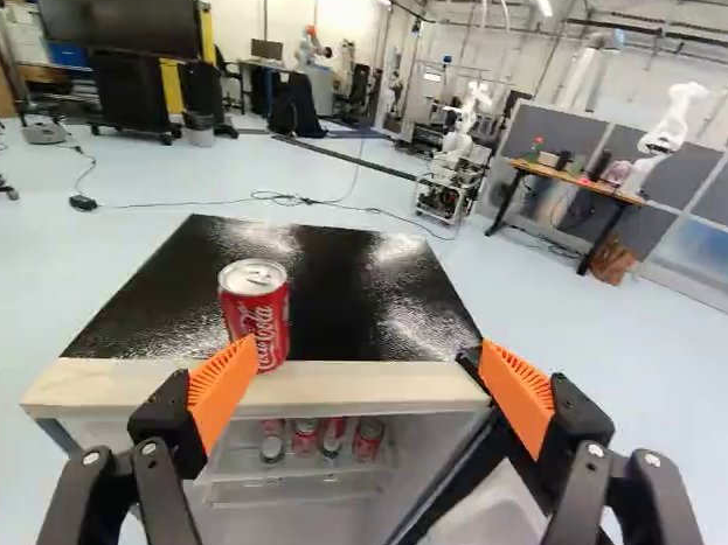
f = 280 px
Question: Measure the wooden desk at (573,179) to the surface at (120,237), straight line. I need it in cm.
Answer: 354.4 cm

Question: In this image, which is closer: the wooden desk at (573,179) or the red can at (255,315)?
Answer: the red can

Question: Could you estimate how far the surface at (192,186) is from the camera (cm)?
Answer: 267.2 cm

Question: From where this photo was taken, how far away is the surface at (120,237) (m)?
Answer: 1.814 m

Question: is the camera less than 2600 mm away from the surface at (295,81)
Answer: no

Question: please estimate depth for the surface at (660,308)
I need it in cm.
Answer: 221.7 cm

